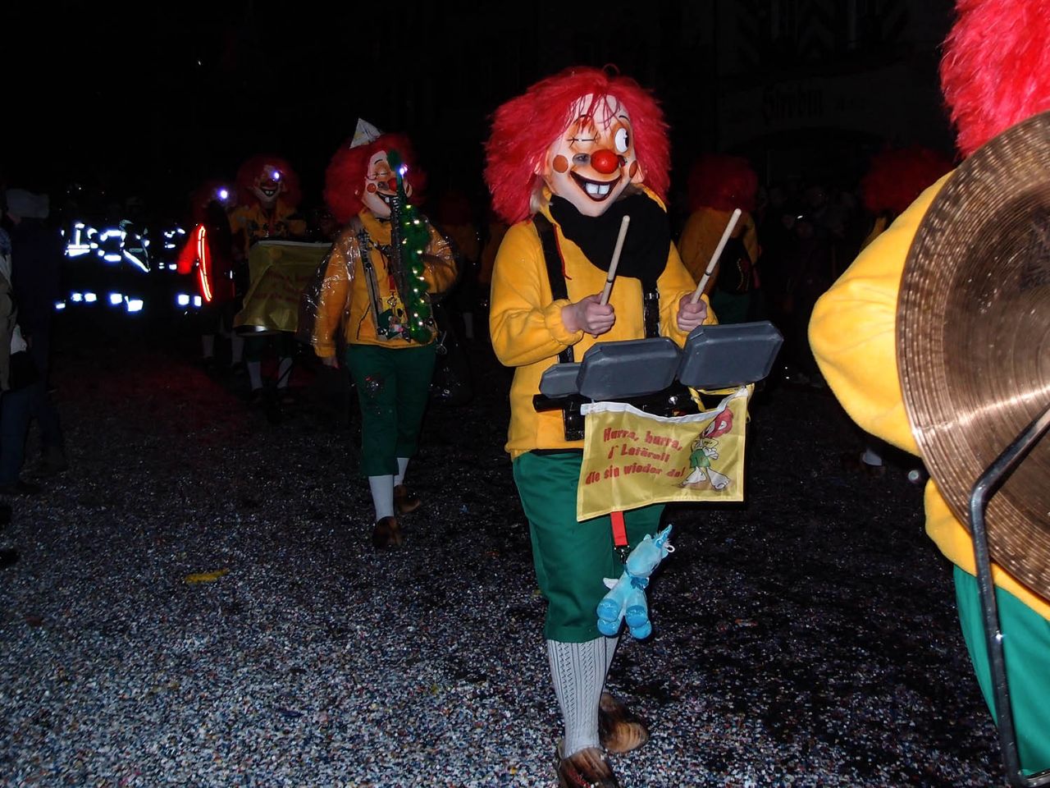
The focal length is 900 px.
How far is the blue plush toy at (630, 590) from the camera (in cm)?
246.1
